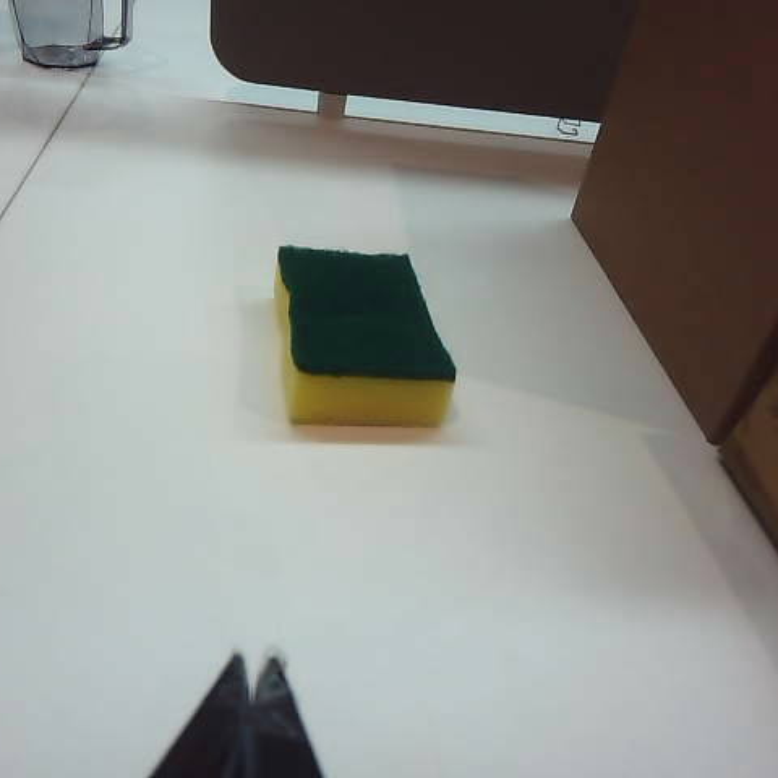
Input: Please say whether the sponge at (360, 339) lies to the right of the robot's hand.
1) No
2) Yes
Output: 2)
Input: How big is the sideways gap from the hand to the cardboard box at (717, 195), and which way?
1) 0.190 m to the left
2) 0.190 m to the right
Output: 2)
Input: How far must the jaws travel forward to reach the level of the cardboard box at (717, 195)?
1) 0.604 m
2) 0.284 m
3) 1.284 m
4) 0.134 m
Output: 2)
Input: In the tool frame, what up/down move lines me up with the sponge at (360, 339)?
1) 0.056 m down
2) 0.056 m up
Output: 1)
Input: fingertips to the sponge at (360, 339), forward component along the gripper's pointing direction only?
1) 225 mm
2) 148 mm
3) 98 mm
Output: 1)
